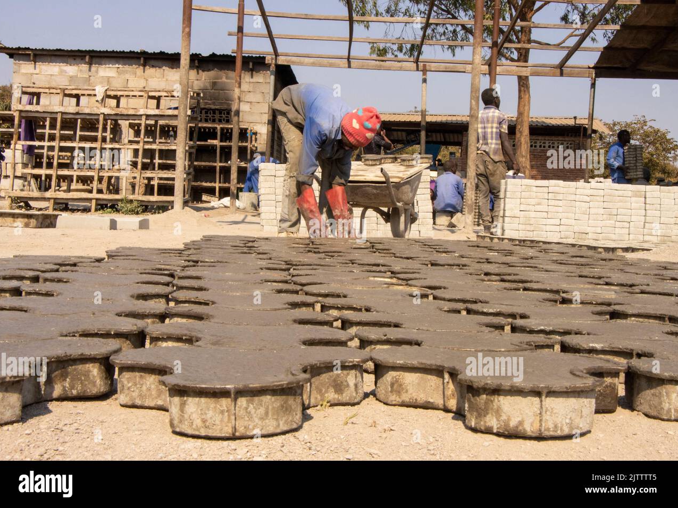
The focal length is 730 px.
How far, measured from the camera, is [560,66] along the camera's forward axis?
13250 mm

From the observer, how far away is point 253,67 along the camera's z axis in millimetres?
16887

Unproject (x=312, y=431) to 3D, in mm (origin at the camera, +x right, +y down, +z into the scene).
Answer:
(-65, 444, 1818)

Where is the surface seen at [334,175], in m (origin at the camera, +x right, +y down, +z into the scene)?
(-0.04, -0.79, 7.35)

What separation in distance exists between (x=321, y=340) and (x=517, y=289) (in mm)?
1976

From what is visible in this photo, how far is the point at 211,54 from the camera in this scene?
16.5 m

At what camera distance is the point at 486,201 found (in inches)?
400

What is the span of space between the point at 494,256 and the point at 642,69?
9.30 meters

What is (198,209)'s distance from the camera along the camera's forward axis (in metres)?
14.0

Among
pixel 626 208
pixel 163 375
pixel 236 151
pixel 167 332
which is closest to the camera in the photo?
pixel 163 375

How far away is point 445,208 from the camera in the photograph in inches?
523

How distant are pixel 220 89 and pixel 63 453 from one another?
1593cm

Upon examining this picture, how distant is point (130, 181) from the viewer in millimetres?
14172

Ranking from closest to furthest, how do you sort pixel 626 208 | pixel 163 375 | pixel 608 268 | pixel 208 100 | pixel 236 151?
1. pixel 163 375
2. pixel 608 268
3. pixel 626 208
4. pixel 236 151
5. pixel 208 100

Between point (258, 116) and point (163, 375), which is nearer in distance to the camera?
point (163, 375)

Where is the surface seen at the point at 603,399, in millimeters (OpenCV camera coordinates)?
(743, 409, 2052)

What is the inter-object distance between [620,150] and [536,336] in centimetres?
1026

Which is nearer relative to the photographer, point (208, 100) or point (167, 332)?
point (167, 332)

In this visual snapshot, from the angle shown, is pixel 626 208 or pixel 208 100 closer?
pixel 626 208

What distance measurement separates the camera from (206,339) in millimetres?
2292

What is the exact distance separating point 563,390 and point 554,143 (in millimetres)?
23476

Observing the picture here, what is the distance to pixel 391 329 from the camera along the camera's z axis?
8.34 ft

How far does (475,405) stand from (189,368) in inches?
28.9
